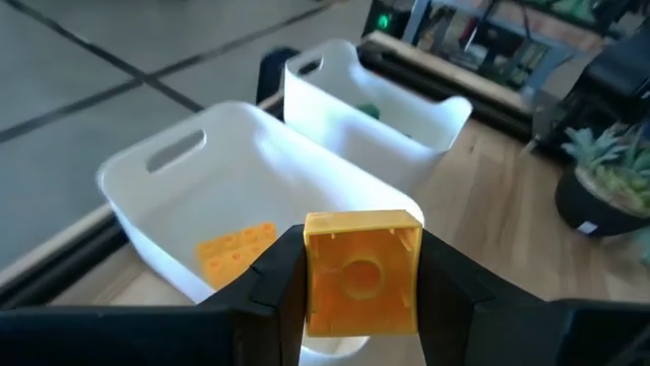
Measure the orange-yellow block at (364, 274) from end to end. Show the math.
Real span ≈ 3.3 cm
Edges: (362, 212), (366, 334)
Span in the image = √((366 − 362)² + (334 − 212)²) = 122 px
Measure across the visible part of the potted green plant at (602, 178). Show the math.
Real span ≈ 11.7 cm
Edges: (602, 134), (602, 236)
Span in the image = 236 − 134 = 102 px
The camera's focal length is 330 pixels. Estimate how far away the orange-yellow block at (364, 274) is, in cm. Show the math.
Depth = focal length × real span / span in the image = 330 × 3.3 / 122 = 8.9 cm
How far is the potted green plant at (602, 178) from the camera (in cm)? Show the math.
Depth = focal length × real span / span in the image = 330 × 11.7 / 102 = 37.9 cm
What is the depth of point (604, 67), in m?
0.42
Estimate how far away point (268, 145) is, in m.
0.30
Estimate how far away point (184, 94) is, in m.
1.70
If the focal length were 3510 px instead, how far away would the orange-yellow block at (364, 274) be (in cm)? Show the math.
Depth = focal length × real span / span in the image = 3510 × 3.3 / 122 = 94.9 cm
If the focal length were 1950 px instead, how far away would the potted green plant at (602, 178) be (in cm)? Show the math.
Depth = focal length × real span / span in the image = 1950 × 11.7 / 102 = 223.7 cm
